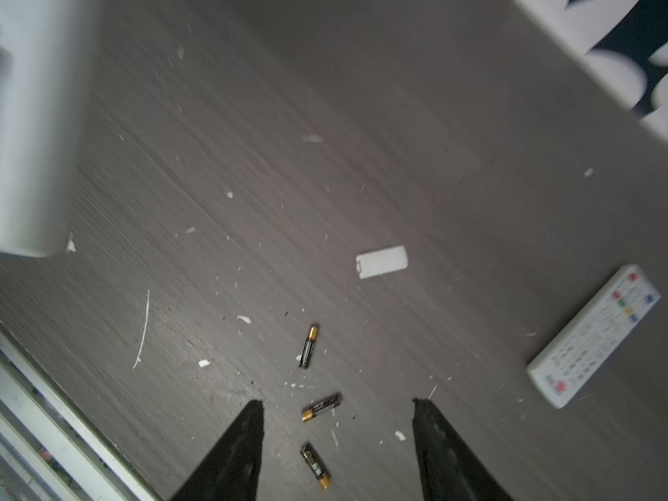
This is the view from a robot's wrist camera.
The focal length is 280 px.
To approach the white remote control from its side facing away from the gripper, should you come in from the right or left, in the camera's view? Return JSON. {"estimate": "right"}
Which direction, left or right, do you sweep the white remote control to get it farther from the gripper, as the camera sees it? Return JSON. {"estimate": "right"}
